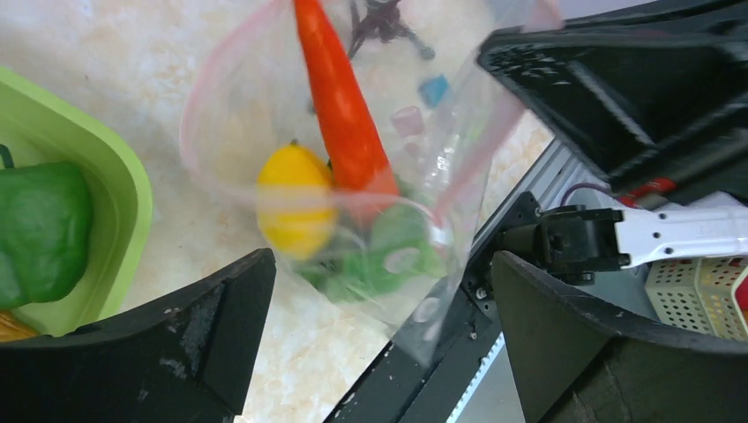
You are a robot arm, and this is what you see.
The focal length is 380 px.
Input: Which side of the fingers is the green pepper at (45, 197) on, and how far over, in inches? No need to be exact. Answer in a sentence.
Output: The lateral shift required before the jaws line up with the green pepper at (45, 197) is 8 inches to the left.
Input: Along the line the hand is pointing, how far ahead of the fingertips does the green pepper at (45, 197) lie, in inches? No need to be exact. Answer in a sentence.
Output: Projected onto the approach axis, the distance from the fingertips to the green pepper at (45, 197) comes to 3 inches.
